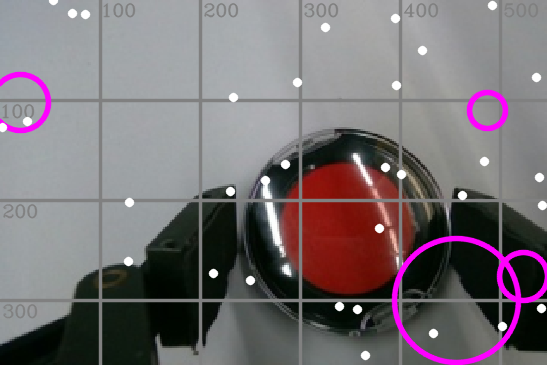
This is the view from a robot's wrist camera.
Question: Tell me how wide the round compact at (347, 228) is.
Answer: Approximately 5.7 centimetres.

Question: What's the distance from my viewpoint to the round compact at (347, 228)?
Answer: Approximately 9.9 centimetres.

